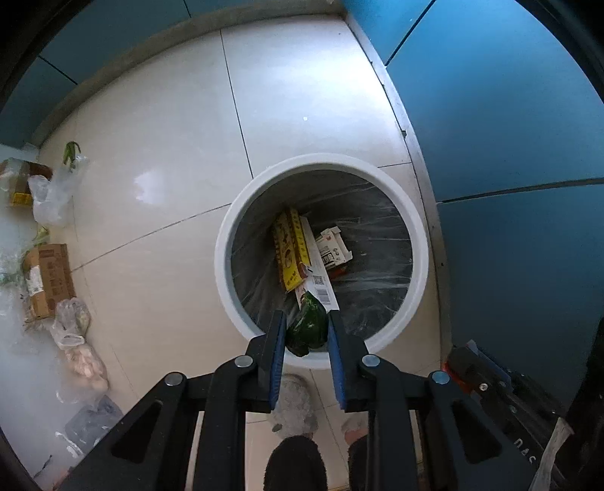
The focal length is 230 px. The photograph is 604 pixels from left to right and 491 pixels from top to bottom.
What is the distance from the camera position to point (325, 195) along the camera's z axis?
0.327m

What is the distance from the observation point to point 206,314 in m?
0.484

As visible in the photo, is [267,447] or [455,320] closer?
[455,320]

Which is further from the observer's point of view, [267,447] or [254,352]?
[267,447]

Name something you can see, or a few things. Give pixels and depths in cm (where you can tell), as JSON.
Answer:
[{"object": "yellow box", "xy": [289, 251], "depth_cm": 35.8}, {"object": "cardboard box", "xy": [49, 279]}, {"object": "round white bin", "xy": [223, 260], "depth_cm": 24.7}, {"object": "crumpled green wrapper", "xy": [307, 327], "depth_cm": 11.1}]

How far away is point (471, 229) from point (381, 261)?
0.626 feet

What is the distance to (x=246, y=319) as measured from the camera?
240mm

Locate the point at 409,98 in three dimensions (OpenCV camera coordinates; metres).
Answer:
(0.220, -0.304, 0.361)

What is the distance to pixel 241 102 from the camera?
0.468 m

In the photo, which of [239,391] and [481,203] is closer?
[239,391]

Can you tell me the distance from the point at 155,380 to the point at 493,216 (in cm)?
87.1

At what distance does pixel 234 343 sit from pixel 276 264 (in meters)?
0.268

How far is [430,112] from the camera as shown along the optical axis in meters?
0.323

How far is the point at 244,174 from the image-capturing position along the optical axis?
48.0 cm

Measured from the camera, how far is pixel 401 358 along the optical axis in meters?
0.550

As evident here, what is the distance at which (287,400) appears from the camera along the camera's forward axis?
0.439 metres

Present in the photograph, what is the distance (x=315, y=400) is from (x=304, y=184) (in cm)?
55.8

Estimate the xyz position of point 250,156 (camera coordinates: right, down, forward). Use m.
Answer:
(-0.116, -0.202, 0.478)
